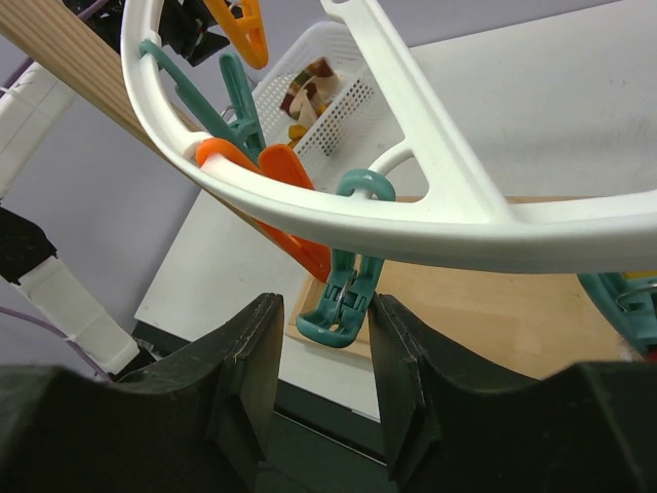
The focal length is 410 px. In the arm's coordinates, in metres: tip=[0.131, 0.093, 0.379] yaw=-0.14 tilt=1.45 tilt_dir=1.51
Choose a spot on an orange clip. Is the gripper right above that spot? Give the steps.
Orange clip: pixel (244, 31)
Where the gripper would land: (506, 425)
Offset right in the picture ≈ -0.032 m
Offset up in the picture ≈ 0.154 m
Picture right, in the arm's axes = (cos(yaw), sin(yaw)) = (cos(-0.14), sin(-0.14)) = (0.990, -0.140)
Picture up, in the arm's axes = (-sin(yaw), cos(yaw)) = (0.140, 0.990)
Move = offset right * picture right + offset up * picture up = -0.032 * (0.990, -0.140) + 0.154 * (0.140, 0.990) = (-0.010, 0.157) m
Target = tip + move = (0.131, 0.093) + (-0.010, 0.157) = (0.121, 0.250) m
Distance to move = sqrt((-0.010)^2 + 0.157^2) = 0.157 m
Lined up (within 0.02 m)? 0.157 >= 0.02, so no
